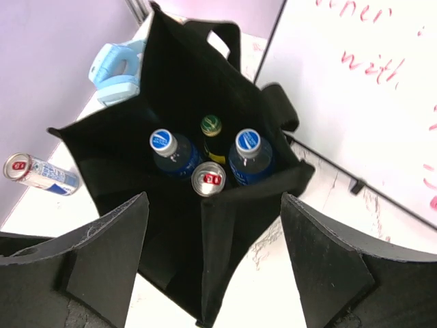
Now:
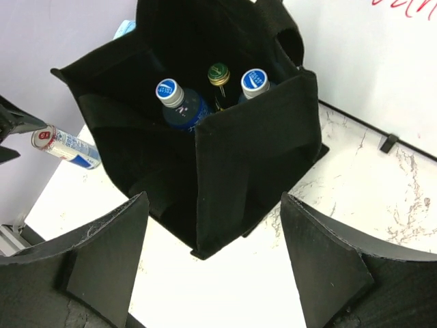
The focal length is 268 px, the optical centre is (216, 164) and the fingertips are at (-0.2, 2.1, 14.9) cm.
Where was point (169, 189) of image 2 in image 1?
[171, 255]
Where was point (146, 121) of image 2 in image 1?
[142, 175]
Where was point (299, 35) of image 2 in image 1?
[298, 123]
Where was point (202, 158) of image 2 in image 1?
[207, 231]
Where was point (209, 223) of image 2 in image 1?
[210, 288]
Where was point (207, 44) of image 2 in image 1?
[201, 95]
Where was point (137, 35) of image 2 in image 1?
[139, 97]
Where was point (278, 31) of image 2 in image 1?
[282, 122]
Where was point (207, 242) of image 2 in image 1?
[209, 310]
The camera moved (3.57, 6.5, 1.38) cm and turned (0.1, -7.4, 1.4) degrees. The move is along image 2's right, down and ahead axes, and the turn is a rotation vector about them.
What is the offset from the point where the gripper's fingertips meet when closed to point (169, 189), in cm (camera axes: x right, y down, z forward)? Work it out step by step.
Match in image 1: (171, 255)
Lens distortion: small
Corrected for the turn = (171, 255) rotated by (-0.1, 7.4, -1.4) degrees = (208, 255)
Shift in y = 255 - 189 = 66 px
Pixels from centre = 255 - 164 = 91 px
Depth = (focal length * move down - pixels from centre * move ahead) / shift = (268 * 6.5 - 91 * 1.38) / 66 = (1742 - 125.58) / 66 = 1616.42 / 66 = 24.5 cm
Right of the camera = (x - centre x) * depth / focal length = (169 - 216) * 24.5 / 268 = -4.3 cm
Down from the camera = (y - centre y) * depth / focal length = (189 - 164) * 24.5 / 268 = 2.3 cm
Offset = (right, down, depth) - fingertips = (-4.3, 2.3, 24.5) - (-0.2, 2.1, 14.9) = (-4.1, 0.2, 9.6) cm
Is that point where the fingertips would close? no
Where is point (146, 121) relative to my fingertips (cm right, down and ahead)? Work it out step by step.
Match in image 1: (142, 175)
Lens distortion: small
Corrected for the turn = (142, 175) rotated by (-0.1, 7.4, -1.4) degrees = (178, 177)
Shift in y = 177 - 121 = 56 px
Pixels from centre = 177 - 164 = 13 px
Depth = (focal length * move down - pixels from centre * move ahead) / shift = (268 * 6.5 - 13 * 1.38) / 56 = (1742 - 17.94) / 56 = 1724.06 / 56 = 30.8 cm
Right of the camera = (x - centre x) * depth / focal length = (146 - 216) * 30.8 / 268 = -8.0 cm
Down from the camera = (y - centre y) * depth / focal length = (121 - 164) * 30.8 / 268 = -4.9 cm
Offset = (right, down, depth) - fingertips = (-8.0, -4.9, 30.8) - (-0.2, 2.1, 14.9) = (-7.8, -7.0, 15.9) cm
Is that point where the fingertips would close? no
